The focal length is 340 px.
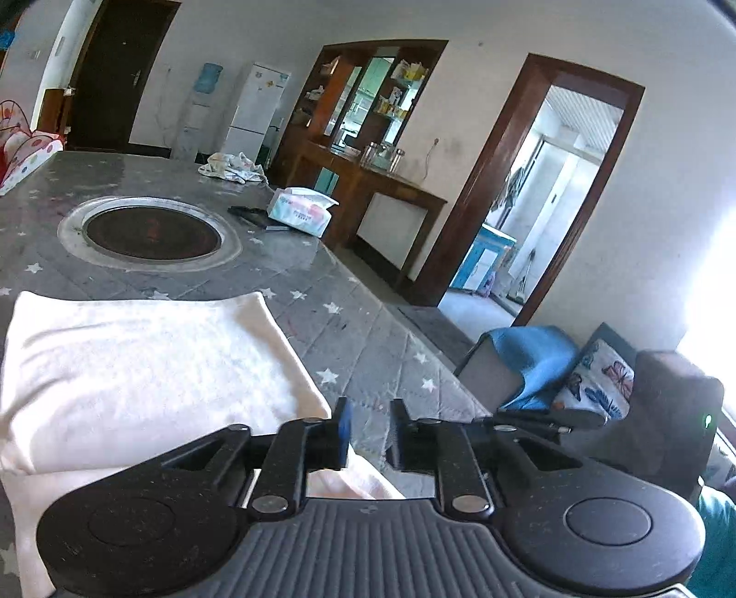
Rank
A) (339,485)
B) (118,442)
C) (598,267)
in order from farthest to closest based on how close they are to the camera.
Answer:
(598,267)
(339,485)
(118,442)

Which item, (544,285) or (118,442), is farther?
(544,285)

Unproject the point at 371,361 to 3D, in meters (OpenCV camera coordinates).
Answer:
(0.001, 0.044, 0.397)

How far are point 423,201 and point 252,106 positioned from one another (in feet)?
8.589

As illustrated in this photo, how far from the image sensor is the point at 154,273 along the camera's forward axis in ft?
1.162

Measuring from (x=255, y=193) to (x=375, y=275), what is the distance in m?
1.879

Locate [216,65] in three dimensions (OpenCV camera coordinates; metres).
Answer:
(-1.827, -3.054, 2.873)

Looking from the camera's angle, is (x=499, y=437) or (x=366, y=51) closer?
(x=499, y=437)

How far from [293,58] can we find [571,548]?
4825mm

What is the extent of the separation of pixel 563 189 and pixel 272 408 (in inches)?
167.44

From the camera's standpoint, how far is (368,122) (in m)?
2.887

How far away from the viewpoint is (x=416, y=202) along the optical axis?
208.3 centimetres

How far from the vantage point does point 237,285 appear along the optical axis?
413 mm

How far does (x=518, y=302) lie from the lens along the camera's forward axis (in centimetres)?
386.9

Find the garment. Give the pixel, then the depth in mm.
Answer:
[138,368], 229 mm

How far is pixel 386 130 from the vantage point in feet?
9.564

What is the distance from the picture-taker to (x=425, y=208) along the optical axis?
2.158 meters

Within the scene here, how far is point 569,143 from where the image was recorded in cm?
297.3

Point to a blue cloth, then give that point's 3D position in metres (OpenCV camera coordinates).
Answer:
[538,364], at (0.542, 0.131, 1.006)
